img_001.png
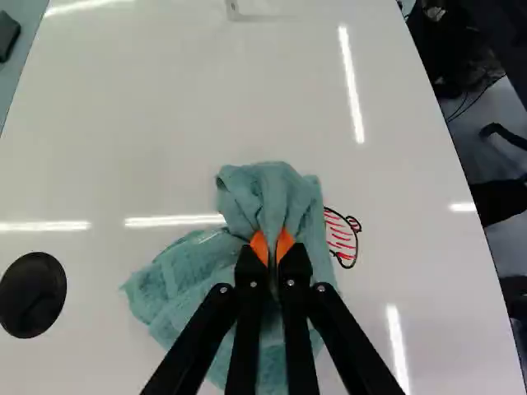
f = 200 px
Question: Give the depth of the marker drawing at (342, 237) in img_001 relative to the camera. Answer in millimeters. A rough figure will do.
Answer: 211 millimetres.

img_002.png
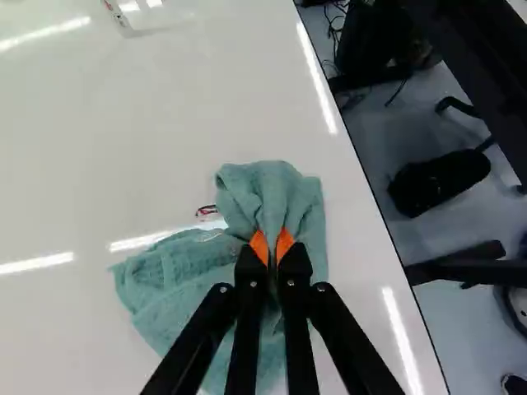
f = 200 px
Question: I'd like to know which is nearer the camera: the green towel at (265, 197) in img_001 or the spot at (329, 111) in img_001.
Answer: The green towel at (265, 197) in img_001.

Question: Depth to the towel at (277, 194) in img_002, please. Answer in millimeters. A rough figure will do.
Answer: 199 millimetres.

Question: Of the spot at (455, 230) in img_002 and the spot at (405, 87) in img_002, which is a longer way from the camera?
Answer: The spot at (405, 87) in img_002.

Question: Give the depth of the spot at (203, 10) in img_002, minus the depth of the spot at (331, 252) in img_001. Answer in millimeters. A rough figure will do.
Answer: 94 millimetres.

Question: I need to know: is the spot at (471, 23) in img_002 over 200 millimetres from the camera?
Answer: Yep.

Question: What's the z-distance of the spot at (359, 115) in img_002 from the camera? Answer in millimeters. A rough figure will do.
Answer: 1167 millimetres.

